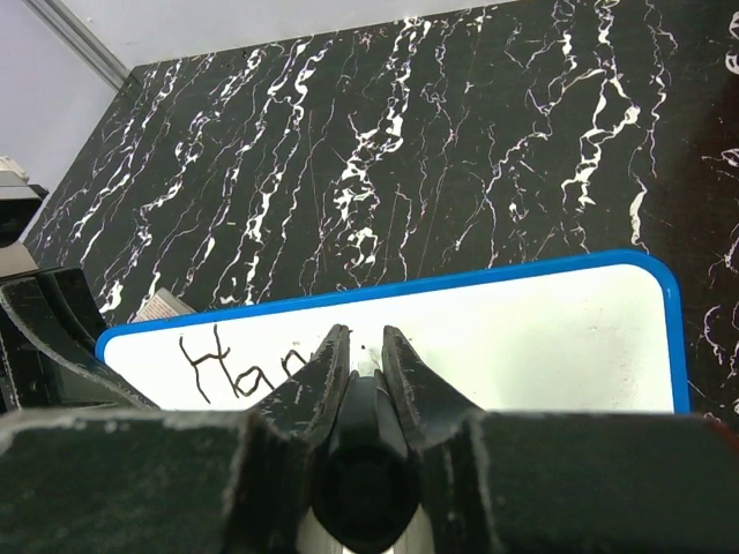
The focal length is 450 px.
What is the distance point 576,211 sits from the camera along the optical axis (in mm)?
364

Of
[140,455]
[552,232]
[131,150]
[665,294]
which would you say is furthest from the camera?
[131,150]

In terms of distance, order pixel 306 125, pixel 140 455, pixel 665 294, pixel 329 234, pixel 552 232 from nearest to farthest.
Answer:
pixel 140 455, pixel 665 294, pixel 552 232, pixel 329 234, pixel 306 125

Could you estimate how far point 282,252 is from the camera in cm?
45.3

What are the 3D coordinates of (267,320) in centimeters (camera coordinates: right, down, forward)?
(-5.4, 1.9, 23.0)

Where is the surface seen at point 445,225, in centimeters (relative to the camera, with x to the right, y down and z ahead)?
(6.3, -5.0, 40.1)

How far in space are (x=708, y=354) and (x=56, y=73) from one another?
2.912 ft

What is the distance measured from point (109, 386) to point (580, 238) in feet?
1.112

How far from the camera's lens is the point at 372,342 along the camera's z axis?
21.8cm

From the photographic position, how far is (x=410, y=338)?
21.1cm

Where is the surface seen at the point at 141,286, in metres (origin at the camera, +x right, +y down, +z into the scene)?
(-0.260, 0.005, 0.504)

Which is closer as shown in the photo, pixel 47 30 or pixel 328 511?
pixel 328 511

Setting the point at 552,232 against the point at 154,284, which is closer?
the point at 552,232

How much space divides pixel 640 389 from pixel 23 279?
0.327m

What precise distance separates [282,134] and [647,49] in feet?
1.264

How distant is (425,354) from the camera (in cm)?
21.1

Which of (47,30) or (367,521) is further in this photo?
(47,30)

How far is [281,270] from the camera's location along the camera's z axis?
443 millimetres

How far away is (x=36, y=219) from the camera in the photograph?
65.2 centimetres

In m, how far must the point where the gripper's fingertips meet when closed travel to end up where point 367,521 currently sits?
0.086

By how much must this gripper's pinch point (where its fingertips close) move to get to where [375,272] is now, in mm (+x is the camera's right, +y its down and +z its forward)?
(3, -27, 254)

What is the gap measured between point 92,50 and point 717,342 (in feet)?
2.969

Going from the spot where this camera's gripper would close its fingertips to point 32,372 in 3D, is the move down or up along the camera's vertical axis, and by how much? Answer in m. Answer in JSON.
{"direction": "down", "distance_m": 0.032}

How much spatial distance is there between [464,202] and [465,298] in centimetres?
22.3

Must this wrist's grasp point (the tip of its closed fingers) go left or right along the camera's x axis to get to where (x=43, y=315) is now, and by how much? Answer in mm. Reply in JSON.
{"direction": "left", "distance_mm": 188}

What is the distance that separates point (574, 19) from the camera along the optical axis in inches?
18.18

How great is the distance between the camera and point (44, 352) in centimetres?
24.7
